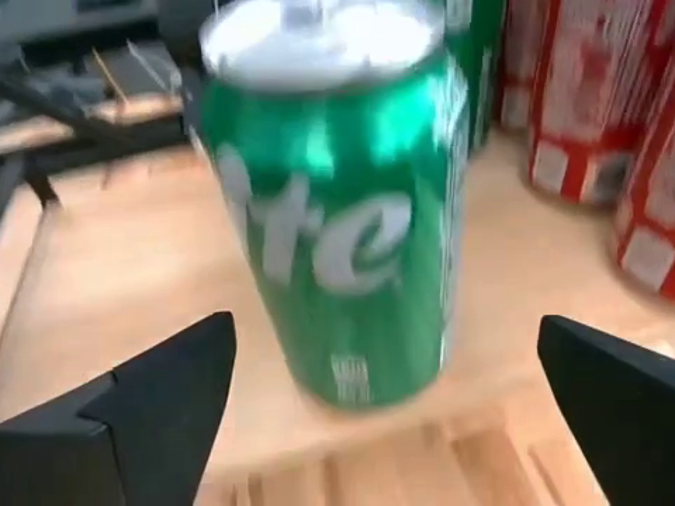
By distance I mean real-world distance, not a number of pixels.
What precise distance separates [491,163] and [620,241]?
9.5cm

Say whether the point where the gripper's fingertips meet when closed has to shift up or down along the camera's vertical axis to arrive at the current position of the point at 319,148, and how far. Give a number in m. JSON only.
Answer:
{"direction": "up", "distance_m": 0.039}

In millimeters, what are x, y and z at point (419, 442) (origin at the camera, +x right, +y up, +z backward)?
(55, -125, -299)

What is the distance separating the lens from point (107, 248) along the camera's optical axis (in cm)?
25.1

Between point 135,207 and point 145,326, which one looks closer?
point 145,326

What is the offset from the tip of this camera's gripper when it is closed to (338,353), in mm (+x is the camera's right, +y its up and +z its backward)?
(-15, -12, -27)

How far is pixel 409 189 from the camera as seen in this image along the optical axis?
96 millimetres

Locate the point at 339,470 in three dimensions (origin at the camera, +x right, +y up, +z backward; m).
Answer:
(0.002, -0.140, -0.293)

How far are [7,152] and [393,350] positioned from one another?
0.683 metres

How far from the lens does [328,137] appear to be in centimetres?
8.8

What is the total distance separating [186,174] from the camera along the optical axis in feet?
0.955

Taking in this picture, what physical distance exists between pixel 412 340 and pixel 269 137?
0.077 metres

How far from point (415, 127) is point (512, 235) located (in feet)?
0.482

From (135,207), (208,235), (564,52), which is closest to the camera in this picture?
(564,52)

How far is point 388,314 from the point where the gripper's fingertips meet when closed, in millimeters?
15

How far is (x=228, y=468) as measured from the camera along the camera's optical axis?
0.159 m

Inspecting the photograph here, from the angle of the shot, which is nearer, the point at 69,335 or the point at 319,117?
the point at 319,117

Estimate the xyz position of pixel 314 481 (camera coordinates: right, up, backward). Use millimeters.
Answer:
(-14, -145, -290)

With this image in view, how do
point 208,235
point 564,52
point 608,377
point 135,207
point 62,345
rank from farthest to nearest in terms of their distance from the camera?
point 135,207 > point 208,235 > point 62,345 > point 564,52 > point 608,377

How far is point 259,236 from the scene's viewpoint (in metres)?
0.108

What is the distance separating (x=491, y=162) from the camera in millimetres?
261

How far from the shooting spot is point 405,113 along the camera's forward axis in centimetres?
8.9

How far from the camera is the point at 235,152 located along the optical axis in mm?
94

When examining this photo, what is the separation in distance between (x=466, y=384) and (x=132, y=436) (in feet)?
0.428

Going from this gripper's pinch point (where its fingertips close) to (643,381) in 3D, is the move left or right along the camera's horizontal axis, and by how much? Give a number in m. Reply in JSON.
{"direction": "right", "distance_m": 0.035}

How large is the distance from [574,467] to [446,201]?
0.821 ft

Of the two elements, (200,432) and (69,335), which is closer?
(200,432)
